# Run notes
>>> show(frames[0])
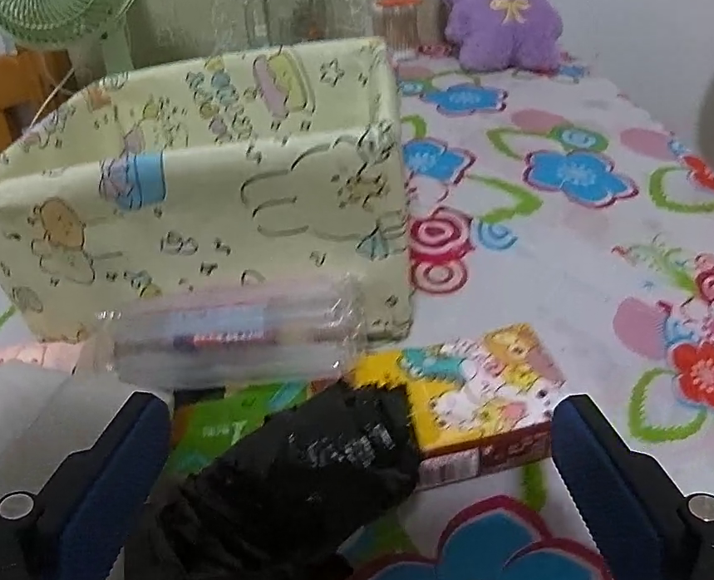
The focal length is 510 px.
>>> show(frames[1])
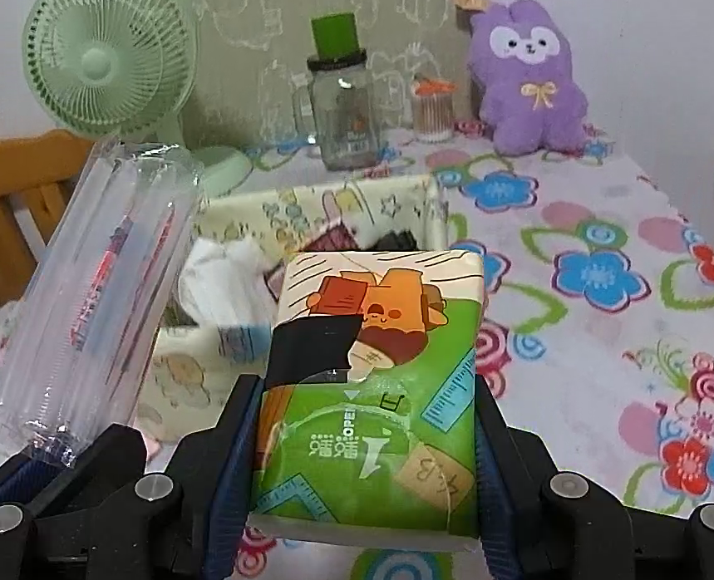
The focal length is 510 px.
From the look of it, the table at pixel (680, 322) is 32 centimeters from the camera.
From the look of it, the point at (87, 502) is 10 centimeters from the camera.
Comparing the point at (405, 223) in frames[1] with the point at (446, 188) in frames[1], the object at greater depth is the point at (446, 188) in frames[1].
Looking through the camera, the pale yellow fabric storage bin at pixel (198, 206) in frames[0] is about 18 centimeters away.
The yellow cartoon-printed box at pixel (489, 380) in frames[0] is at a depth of 17 centimeters.
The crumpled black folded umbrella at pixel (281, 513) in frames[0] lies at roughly 12 centimeters from the camera.
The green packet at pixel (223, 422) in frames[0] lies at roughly 17 centimeters from the camera.
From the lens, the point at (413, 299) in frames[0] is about 24 centimeters away.
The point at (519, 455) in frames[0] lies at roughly 16 centimeters from the camera.
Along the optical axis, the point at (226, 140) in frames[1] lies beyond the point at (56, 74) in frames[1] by 28 centimeters.
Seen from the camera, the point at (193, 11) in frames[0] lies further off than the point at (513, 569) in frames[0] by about 46 centimeters.
